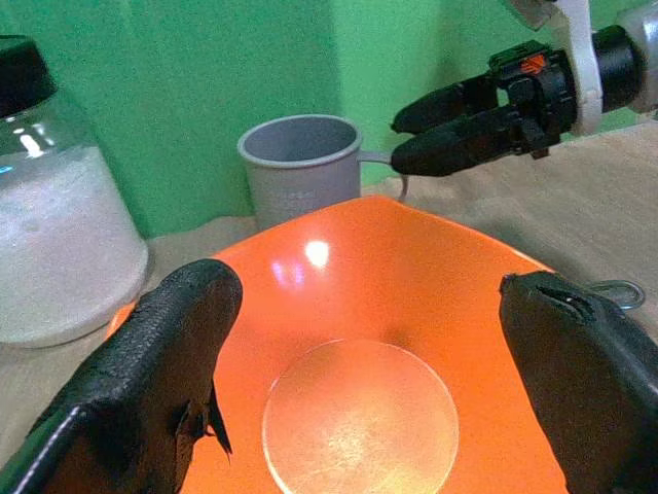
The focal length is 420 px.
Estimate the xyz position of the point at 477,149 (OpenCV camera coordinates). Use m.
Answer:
(0.076, -0.051, 0.222)

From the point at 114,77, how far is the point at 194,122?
0.058 meters

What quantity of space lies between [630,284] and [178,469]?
0.280 metres

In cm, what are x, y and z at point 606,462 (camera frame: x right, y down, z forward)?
(4.3, 3.4, 6.5)

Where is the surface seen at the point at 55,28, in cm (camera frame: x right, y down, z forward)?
(-17.1, -13.4, 25.7)

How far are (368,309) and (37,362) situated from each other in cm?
20.4

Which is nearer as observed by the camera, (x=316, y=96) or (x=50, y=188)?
(x=50, y=188)

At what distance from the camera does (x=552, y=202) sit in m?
0.335

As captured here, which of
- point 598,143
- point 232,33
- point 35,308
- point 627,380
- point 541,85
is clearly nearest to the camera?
point 627,380

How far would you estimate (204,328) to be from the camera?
7.9cm

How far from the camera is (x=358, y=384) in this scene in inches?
8.36

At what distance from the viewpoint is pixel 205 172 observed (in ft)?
1.093

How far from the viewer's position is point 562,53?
205mm

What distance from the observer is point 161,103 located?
0.974 feet

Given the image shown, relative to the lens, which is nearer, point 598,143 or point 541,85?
point 541,85

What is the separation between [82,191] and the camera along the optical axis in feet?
0.788

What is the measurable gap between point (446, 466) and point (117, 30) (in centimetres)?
31.0

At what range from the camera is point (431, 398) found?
0.661 feet

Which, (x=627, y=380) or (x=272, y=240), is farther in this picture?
(x=272, y=240)

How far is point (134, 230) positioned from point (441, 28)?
0.899ft

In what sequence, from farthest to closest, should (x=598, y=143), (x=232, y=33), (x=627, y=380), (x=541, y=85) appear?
(x=598, y=143), (x=232, y=33), (x=541, y=85), (x=627, y=380)

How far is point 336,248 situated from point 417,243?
0.043 m

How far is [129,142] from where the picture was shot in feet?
1.000
